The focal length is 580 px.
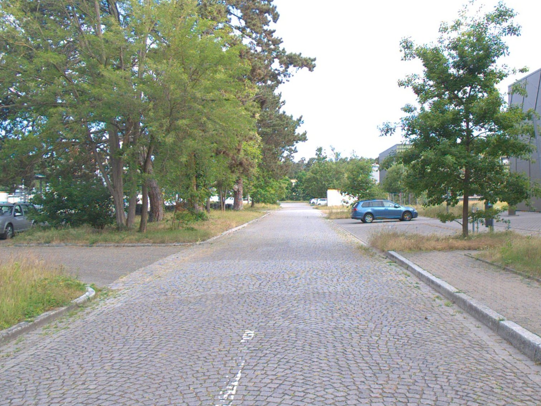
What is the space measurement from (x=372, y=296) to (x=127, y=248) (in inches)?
503

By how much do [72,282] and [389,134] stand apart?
11211 mm

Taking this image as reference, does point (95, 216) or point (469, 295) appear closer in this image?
point (469, 295)

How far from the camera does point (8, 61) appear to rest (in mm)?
20641

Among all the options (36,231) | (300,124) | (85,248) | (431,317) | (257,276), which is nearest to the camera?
(431,317)

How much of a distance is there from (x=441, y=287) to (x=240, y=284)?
3.61 m

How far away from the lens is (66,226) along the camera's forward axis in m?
24.3

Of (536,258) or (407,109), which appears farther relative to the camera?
(407,109)

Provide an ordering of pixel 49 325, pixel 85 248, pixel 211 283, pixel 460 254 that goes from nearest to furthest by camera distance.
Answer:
pixel 49 325 → pixel 211 283 → pixel 460 254 → pixel 85 248

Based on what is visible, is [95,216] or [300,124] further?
[300,124]

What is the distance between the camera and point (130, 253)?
17.9 metres

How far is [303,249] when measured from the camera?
58.8ft

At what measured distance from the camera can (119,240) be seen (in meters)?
21.3

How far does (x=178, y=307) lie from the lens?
8.71 metres

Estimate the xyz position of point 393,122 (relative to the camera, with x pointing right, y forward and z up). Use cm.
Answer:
(393, 1827, 246)

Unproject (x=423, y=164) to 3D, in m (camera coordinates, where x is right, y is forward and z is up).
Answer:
(4.98, 18.58, 1.20)

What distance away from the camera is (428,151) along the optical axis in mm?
17109

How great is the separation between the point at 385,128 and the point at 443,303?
1041 centimetres

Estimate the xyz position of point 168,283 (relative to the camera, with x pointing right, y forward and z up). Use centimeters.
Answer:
(-196, 1128, -147)

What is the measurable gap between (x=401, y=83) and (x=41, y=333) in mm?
14785

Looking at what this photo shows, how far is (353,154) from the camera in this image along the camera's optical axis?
50.0 metres

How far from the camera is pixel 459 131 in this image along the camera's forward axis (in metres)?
17.2

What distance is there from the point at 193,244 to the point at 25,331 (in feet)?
46.0
